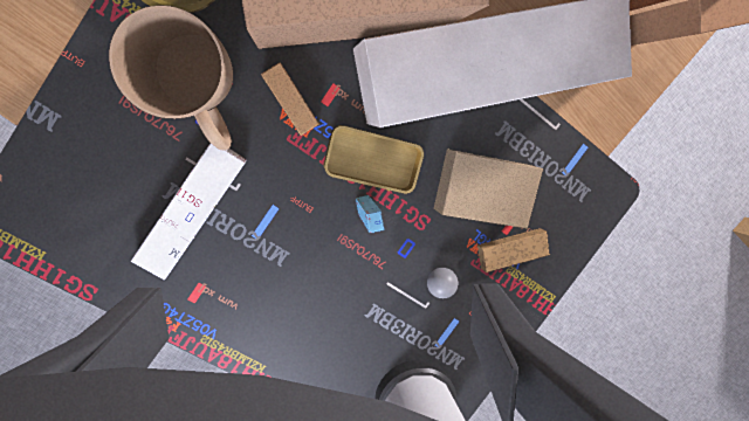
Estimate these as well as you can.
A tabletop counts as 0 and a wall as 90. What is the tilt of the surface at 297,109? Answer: Around 0 degrees
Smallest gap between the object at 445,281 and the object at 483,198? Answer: Around 6 cm
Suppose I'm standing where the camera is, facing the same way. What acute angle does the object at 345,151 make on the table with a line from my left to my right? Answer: Around 15 degrees
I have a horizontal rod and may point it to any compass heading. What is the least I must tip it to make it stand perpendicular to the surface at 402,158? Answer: Around 90 degrees
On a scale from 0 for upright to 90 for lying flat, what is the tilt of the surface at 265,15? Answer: Around 90 degrees
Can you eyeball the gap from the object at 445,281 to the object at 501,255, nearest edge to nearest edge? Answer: Around 3 cm
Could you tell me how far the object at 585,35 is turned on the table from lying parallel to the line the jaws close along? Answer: Around 10 degrees
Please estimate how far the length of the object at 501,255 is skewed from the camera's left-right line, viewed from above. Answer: Around 12 degrees
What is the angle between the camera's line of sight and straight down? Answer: Around 16 degrees
